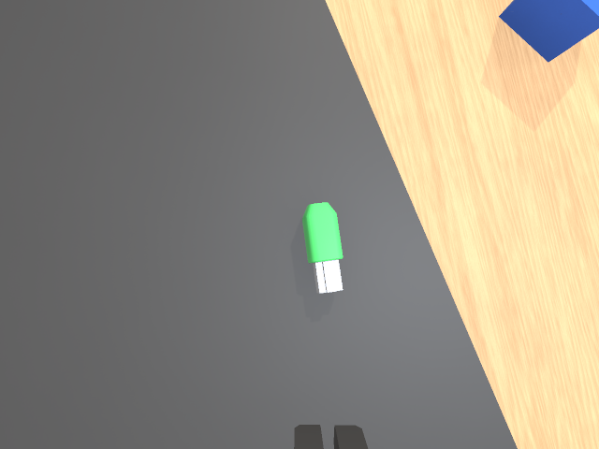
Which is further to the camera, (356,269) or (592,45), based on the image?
(592,45)

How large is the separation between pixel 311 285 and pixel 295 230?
0.095 feet

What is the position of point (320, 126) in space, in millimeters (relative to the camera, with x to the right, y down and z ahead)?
(11, -52, 228)

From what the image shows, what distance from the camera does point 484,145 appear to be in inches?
9.51

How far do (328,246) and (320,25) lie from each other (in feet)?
0.401

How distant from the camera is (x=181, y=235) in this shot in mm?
210

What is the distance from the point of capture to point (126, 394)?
0.198 m

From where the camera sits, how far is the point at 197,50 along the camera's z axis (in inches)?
8.75

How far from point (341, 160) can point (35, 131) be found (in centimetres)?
15.3

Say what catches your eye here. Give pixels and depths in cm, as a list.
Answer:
- plug (323, 246): 20.6 cm

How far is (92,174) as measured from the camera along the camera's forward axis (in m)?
0.207

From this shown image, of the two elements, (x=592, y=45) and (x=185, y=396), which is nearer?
(x=185, y=396)

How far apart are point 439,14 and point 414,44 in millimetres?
25

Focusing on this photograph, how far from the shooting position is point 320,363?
0.213 metres

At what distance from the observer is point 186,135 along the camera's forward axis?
21.6cm

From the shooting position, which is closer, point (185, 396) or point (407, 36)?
point (185, 396)

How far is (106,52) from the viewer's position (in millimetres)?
215

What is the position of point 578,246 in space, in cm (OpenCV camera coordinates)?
(15.3, 1.2, 24.3)
